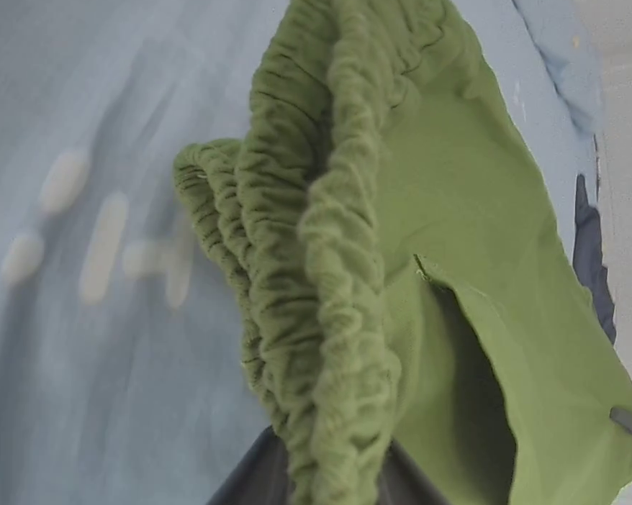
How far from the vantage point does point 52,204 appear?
0.254ft

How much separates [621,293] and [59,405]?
1133mm

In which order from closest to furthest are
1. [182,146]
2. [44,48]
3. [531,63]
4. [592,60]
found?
[44,48] → [182,146] → [531,63] → [592,60]

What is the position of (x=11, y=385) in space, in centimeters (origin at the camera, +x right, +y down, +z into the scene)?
(-7.0, 3.1, 6.9)

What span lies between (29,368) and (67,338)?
0.01 m

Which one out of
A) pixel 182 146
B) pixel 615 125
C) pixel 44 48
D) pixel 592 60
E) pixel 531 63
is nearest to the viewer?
pixel 44 48

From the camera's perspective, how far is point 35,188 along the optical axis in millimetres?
74

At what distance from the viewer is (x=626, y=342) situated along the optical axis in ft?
2.49

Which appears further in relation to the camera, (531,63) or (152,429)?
(531,63)

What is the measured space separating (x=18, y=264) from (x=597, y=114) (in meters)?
0.95

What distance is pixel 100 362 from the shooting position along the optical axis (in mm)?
85

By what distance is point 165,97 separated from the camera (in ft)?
0.32

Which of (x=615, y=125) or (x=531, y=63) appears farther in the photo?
(x=615, y=125)

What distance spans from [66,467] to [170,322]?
48mm

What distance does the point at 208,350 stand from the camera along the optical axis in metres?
0.11

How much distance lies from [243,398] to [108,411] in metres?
0.04

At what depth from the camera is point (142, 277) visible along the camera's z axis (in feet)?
0.31

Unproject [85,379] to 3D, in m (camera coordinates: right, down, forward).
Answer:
(-0.057, 0.032, 0.082)

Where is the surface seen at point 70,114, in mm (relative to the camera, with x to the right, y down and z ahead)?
(-62, -34, 80)

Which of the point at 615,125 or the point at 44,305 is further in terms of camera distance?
the point at 615,125

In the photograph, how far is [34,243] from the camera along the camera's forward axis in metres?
0.07

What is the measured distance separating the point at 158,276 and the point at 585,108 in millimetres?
861

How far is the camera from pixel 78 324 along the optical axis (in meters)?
0.08
